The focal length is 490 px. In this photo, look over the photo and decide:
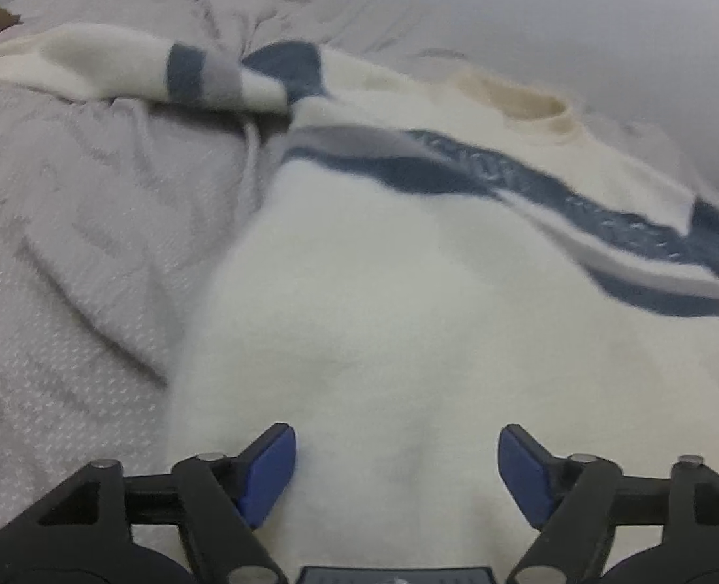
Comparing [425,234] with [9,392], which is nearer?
[9,392]

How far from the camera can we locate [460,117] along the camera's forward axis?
51.0cm

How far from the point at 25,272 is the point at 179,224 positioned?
10.3 cm

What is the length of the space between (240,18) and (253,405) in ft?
1.984

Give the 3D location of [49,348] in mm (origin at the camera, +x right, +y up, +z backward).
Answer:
(-154, -25, -207)

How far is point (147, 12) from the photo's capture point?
62.4cm

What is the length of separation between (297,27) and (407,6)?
745 mm

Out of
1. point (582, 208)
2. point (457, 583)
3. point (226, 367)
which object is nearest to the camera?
point (457, 583)

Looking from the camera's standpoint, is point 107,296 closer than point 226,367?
No

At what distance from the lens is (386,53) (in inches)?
25.71

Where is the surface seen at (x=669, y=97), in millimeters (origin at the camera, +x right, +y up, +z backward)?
(772, 517, -999)

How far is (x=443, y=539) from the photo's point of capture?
0.494 feet

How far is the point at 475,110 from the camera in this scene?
529 mm

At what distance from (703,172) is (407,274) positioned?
1232 mm

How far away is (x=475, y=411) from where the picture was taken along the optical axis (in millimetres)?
192

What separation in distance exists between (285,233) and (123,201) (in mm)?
142

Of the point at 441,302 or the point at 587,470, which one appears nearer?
the point at 587,470

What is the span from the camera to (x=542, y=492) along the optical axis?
0.103 meters

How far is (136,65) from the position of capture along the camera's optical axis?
391mm

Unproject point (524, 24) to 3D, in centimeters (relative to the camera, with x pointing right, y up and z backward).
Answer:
(41.3, 70.8, -109.4)

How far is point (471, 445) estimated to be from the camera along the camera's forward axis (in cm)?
17.9

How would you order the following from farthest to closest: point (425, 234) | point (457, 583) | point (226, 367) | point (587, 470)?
1. point (425, 234)
2. point (226, 367)
3. point (587, 470)
4. point (457, 583)

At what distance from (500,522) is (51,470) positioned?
7.02 inches
